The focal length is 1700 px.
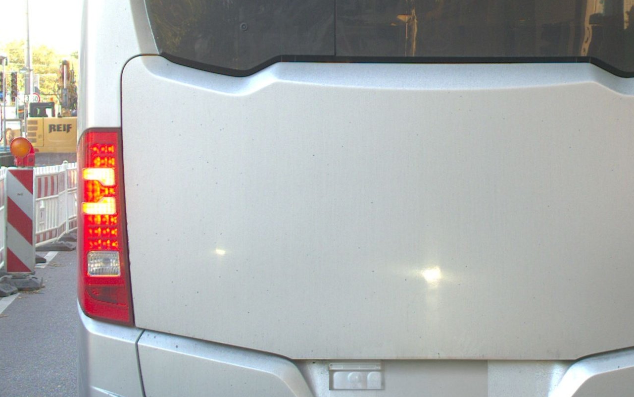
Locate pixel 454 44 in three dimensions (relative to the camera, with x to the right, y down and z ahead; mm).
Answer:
(469, -521, 5770)

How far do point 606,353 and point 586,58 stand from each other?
1.00 m

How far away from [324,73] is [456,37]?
2.04 feet

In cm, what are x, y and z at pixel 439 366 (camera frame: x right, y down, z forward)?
(42, 57, 582)

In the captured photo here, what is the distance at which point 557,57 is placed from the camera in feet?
18.8

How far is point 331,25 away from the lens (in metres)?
5.78

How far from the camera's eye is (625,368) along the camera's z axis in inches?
229

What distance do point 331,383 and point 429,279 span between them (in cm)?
49

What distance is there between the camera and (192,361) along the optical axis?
19.1ft

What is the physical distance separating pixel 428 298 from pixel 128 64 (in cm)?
129

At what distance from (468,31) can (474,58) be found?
3.7 inches

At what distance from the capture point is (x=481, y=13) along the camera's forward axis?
5733 mm

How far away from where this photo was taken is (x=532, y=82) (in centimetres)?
578

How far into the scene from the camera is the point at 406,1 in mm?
5791

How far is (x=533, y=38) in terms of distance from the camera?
577cm

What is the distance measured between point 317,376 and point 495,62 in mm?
1221

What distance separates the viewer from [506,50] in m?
5.78

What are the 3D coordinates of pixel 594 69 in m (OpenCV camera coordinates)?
(0.94, -0.43, 5.74)
